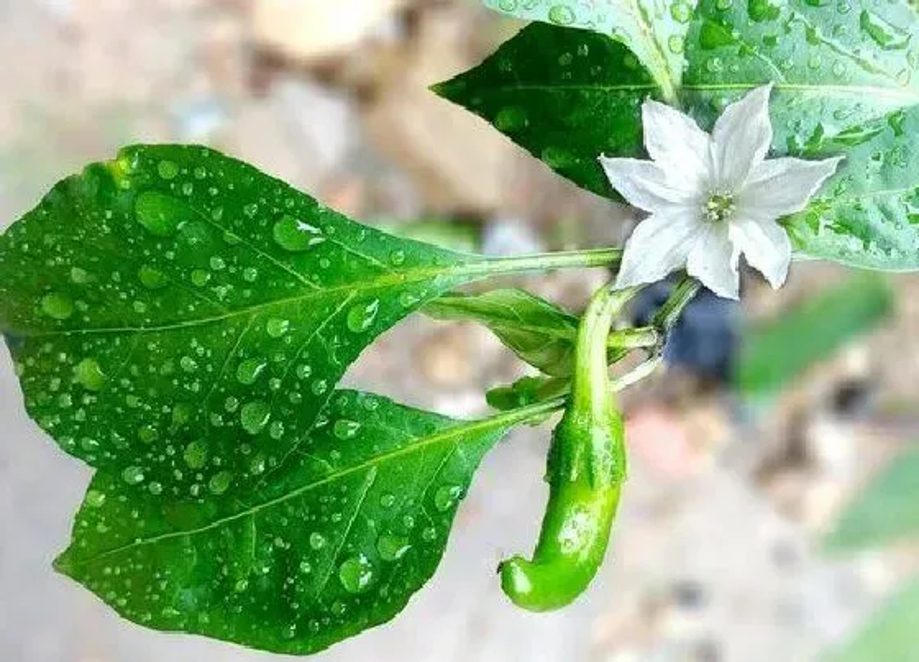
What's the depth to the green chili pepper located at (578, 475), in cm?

around 21.3 cm

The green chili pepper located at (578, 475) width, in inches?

around 0.3 in

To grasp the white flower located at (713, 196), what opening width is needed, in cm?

around 2.6 cm

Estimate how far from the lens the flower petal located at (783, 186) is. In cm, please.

around 22.5 cm

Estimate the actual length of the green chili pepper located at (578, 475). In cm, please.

around 3.4 cm

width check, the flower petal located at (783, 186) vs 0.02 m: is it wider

no

